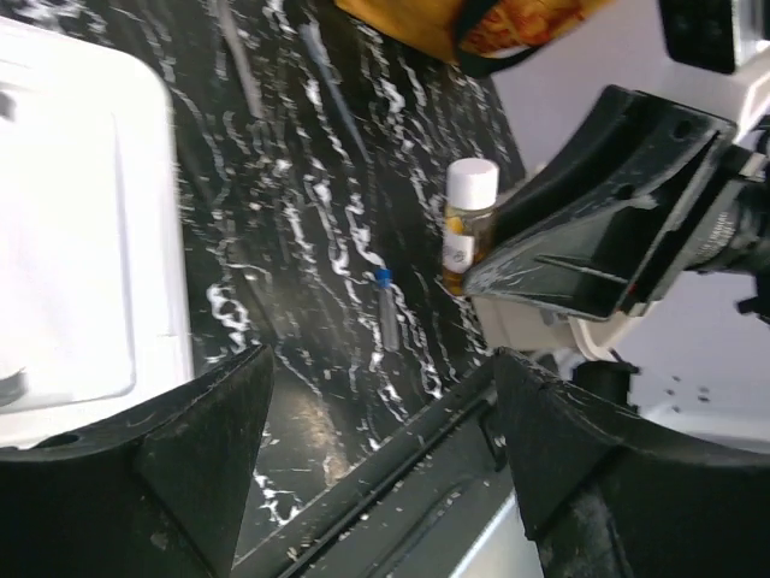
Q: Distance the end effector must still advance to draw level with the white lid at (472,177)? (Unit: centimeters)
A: About 7.9 centimeters
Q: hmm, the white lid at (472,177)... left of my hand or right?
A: Right
